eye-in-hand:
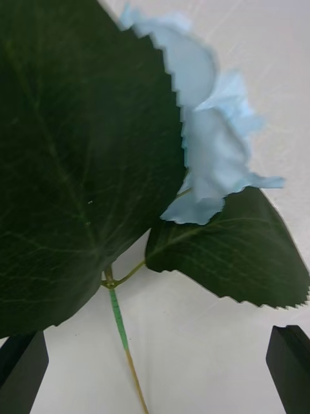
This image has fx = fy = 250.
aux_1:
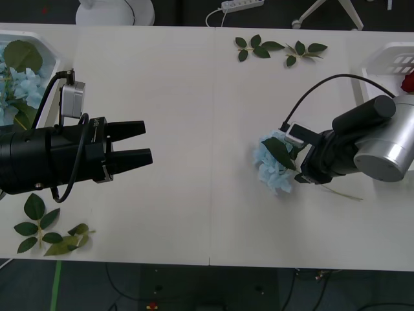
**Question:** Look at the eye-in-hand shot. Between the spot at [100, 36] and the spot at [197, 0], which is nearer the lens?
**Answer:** The nearer one is the spot at [100, 36].

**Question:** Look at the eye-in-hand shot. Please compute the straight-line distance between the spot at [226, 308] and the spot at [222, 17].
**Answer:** I'd say 18.8 centimeters.

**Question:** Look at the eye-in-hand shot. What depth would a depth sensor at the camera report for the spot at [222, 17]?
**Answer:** I'd estimate 15.0 centimeters.

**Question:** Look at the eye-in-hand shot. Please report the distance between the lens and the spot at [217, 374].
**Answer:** Approximately 18.7 centimeters.

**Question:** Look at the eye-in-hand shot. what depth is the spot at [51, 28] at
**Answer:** Close to 8.0 centimeters.

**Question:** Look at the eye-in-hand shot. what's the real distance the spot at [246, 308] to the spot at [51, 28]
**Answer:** ~19.1 centimeters

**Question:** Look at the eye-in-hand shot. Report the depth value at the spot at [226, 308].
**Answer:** I'd estimate 17.9 centimeters.

